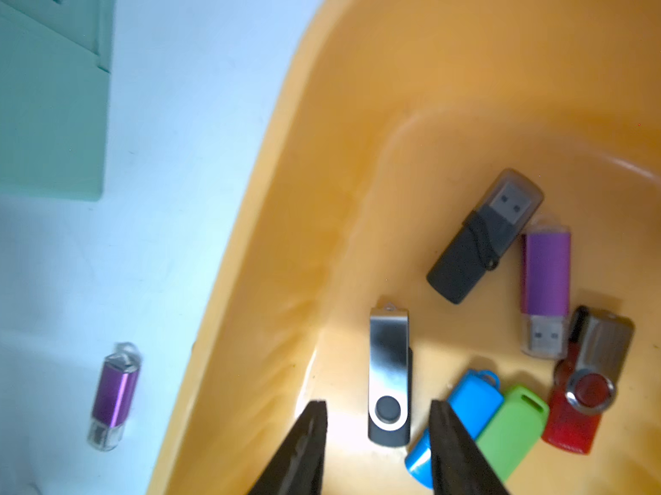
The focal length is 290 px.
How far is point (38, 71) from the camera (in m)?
0.131
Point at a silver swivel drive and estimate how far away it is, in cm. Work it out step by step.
Position in the image: (389, 354)
Endpoints: (369, 375), (412, 375)
Apparent size = 412 - 369 = 43 px
Physical size ≈ 1.9 cm
Distance from the camera = focal length · physical size / apparent size = 290 · 1.9 / 43 = 12.8 cm
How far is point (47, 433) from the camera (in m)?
0.163
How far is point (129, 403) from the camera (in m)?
0.154
